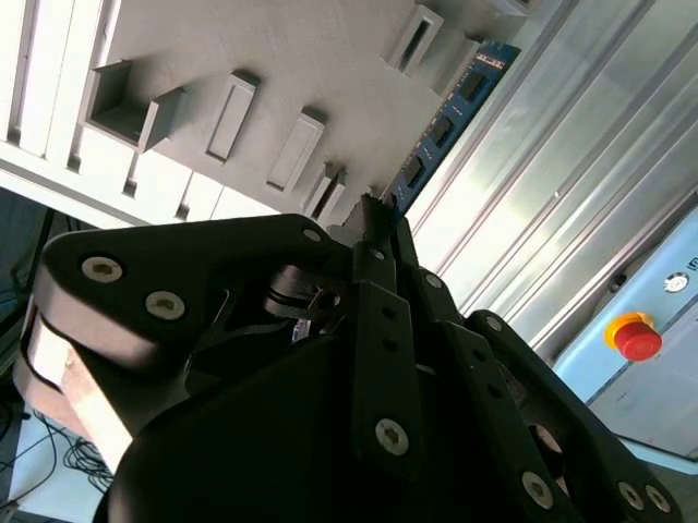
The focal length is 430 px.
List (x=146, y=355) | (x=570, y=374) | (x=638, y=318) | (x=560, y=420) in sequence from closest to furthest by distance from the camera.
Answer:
(x=146, y=355) → (x=560, y=420) → (x=638, y=318) → (x=570, y=374)

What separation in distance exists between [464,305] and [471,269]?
3.6cm

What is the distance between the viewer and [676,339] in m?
0.342

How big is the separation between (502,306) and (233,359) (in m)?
0.310

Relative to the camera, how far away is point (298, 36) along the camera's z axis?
0.253 metres

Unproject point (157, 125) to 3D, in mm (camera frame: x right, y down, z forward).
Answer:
(-111, -77, 251)

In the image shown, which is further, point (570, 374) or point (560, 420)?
point (570, 374)

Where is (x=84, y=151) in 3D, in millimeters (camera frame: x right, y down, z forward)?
(-184, -74, 298)

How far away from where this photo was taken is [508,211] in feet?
1.045

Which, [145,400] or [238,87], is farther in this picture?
[238,87]

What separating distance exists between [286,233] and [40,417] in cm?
178.8

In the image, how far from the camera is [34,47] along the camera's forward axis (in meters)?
0.263

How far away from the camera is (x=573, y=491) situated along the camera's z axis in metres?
0.090

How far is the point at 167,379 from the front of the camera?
74 millimetres

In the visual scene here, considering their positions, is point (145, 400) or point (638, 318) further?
point (638, 318)

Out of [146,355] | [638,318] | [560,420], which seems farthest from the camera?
[638,318]

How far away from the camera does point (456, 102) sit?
140 millimetres

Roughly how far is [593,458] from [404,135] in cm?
23.0

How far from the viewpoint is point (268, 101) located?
0.893 ft

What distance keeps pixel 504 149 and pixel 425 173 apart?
0.176m

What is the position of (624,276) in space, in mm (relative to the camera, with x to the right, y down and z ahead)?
(213, 14, 330)

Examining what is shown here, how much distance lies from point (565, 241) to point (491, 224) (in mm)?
62

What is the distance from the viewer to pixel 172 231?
92mm
